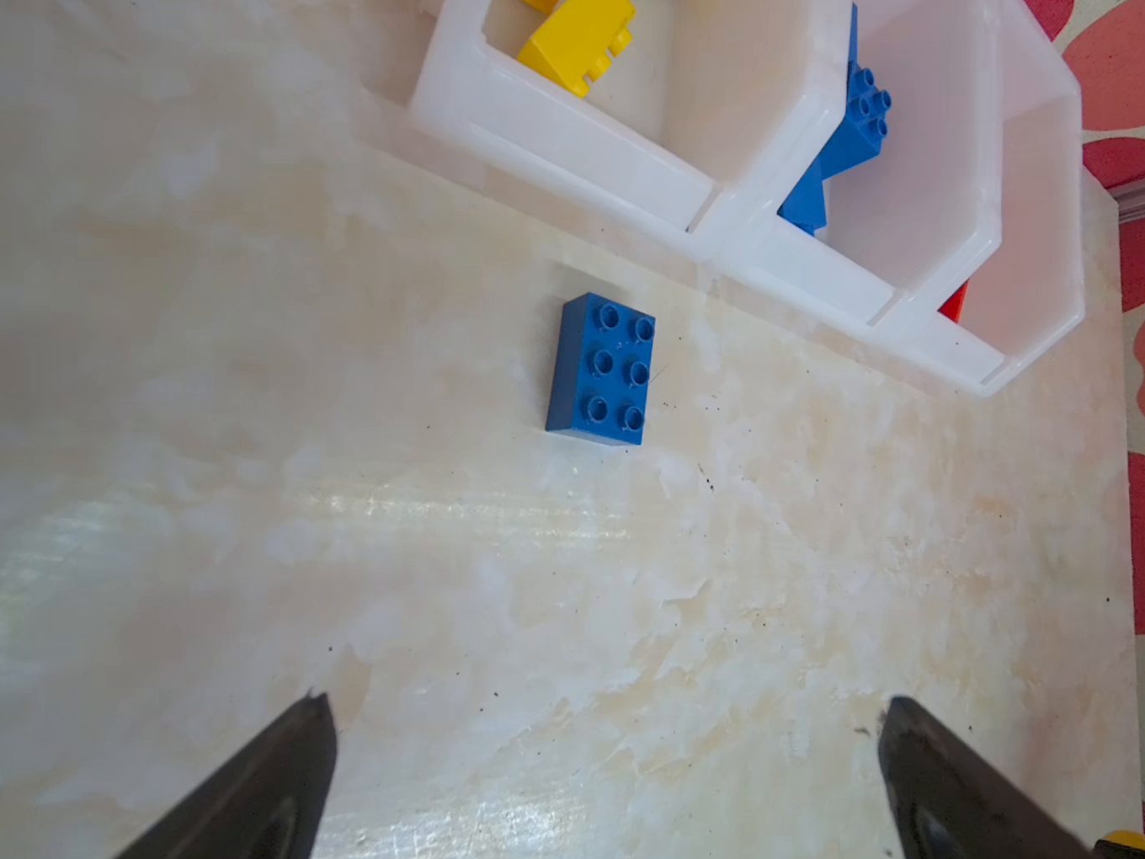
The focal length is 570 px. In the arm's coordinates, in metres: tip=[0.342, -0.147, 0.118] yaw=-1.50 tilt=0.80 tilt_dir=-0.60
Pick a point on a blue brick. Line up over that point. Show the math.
Blue brick: pixel (609, 336)
Where the gripper would land: (418, 607)
Gap right in the picture ≈ 0.060 m
Gap up in the picture ≈ 0.088 m
Picture right, in the arm's axes = (cos(yaw), sin(yaw)) = (cos(-1.50), sin(-1.50)) = (0.071, -0.997)
Picture up, in the arm's axes = (-sin(yaw), cos(yaw)) = (0.997, 0.071)
Move = gap right × picture right + gap up × picture up = 0.060 × (0.071, -0.997) + 0.088 × (0.997, 0.071) = (0.092, -0.054) m
Goal = tip + move = (0.342, -0.147) + (0.092, -0.054) = (0.434, -0.201) m
Length of the move = √(0.092² + (-0.054)²) = 0.107 m
Lined up before moving (within 0.02 m)? 0.107 ≥ 0.02, so no
